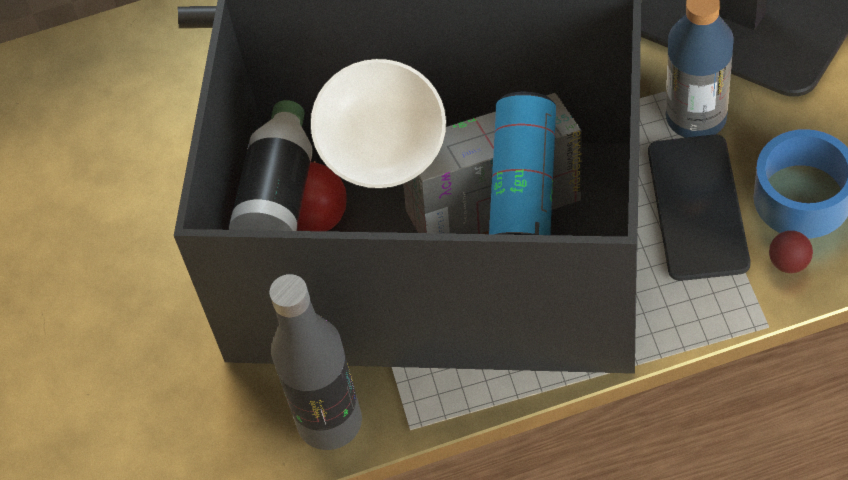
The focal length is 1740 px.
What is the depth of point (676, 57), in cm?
161.6
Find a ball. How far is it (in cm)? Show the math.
Pixel: (790, 251)
Opposite edges: (775, 236), (805, 266)
Size in pixels = √((805 − 775)² + (266 − 236)²) = 42 px
Real size ≈ 3.9 cm
Distance = focal length × real size ÷ size in pixels = 1740 × 3.9 ÷ 42 = 161.6 cm
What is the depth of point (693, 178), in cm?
167.1
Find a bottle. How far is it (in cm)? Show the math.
Pixel: (312, 368)
Opposite edges: (277, 372), (343, 350)
Size in pixels = √((343 − 277)² + (372 − 350)²) = 70 px
Real size ≈ 5.8 cm
Distance = focal length × real size ÷ size in pixels = 1740 × 5.8 ÷ 70 = 144.2 cm
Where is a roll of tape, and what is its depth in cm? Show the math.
Pixel: (805, 154)
Opposite edges: (800, 130), (800, 232)
Size in pixels = 232 − 130 = 102 px
Real size ≈ 9.9 cm
Distance = focal length × real size ÷ size in pixels = 1740 × 9.9 ÷ 102 = 168.9 cm
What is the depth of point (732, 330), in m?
1.588
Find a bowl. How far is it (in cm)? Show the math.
Pixel: (378, 123)
Opposite edges: (332, 77), (424, 169)
Size in pixels = √((424 − 332)² + (169 − 77)²) = 130 px
Real size ≈ 11.6 cm
Distance = focal length × real size ÷ size in pixels = 1740 × 11.6 ÷ 130 = 155.3 cm
